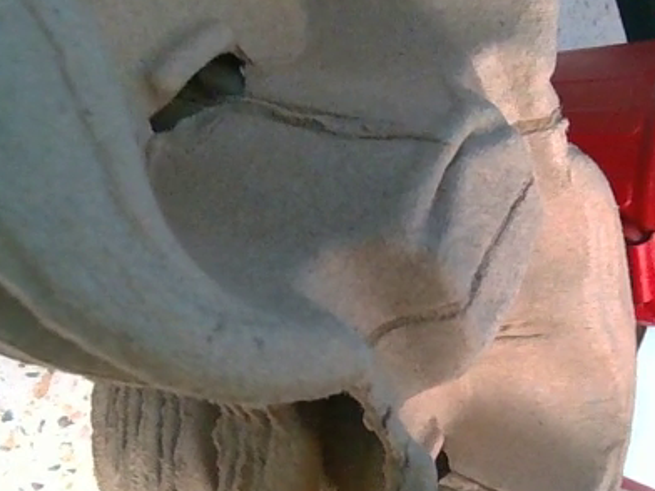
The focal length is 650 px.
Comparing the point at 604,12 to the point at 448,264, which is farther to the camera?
the point at 604,12

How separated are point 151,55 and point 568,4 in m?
0.274

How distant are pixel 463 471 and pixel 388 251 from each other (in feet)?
0.313

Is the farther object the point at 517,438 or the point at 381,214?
the point at 517,438

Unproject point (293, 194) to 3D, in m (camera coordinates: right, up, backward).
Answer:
(-0.004, 0.007, -0.092)

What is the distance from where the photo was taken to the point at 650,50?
7.22 inches

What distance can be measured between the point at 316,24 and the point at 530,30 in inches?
1.39

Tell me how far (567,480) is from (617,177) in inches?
3.18

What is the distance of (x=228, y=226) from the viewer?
0.090m

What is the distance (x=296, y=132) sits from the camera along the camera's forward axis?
9.9cm

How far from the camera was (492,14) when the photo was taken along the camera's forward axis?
10.6cm

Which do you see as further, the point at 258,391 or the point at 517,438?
the point at 517,438

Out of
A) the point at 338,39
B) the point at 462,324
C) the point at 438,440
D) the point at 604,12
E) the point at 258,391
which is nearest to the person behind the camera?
the point at 258,391

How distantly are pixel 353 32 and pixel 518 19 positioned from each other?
27 millimetres

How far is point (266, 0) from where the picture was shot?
0.358 feet

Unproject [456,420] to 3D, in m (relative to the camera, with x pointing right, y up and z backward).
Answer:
(0.033, -0.045, -0.161)

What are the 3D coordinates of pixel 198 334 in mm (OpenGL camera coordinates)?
(-13, -9, -65)

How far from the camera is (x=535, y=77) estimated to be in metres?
0.109

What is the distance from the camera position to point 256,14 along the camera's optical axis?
108 mm

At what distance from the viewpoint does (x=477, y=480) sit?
15.6 cm

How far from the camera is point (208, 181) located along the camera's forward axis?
9.6 centimetres

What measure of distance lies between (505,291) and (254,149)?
0.139ft

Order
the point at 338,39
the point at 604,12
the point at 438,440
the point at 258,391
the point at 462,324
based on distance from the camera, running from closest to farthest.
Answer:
the point at 258,391 < the point at 462,324 < the point at 338,39 < the point at 438,440 < the point at 604,12
